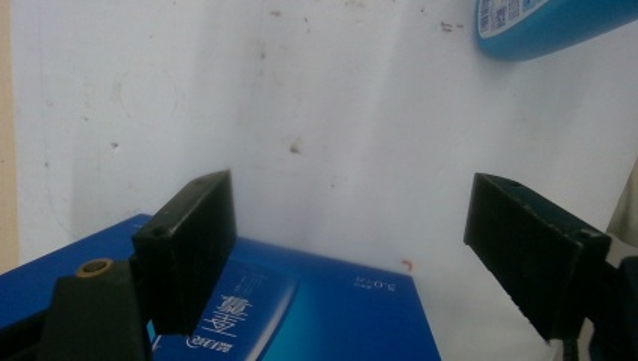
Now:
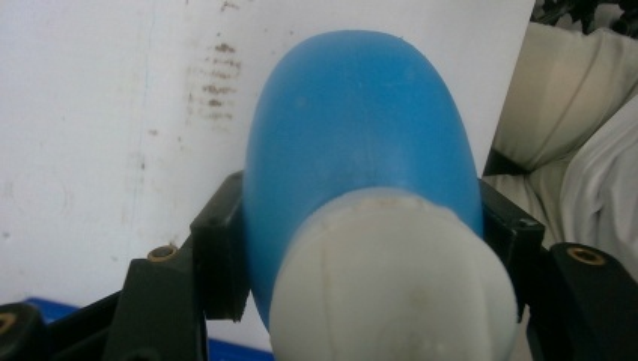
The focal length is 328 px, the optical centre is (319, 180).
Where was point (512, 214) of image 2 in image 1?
on the gripper
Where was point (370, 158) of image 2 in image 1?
out of view
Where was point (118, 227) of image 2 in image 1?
[233, 131]
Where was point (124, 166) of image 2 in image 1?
[241, 56]
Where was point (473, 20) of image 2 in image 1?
out of view
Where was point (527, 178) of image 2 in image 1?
out of view
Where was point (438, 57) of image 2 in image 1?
out of view
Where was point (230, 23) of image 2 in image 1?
out of view
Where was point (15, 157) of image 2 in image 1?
[123, 53]
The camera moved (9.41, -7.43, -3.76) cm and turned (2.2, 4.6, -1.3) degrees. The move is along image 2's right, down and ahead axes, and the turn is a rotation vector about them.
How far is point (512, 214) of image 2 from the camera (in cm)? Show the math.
In image 1: it moves with the camera, so can't triangulate
Estimated depth ~ 8.1 cm
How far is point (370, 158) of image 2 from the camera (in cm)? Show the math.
In image 1: out of view, so can't triangulate
Estimated depth ~ 7.2 cm
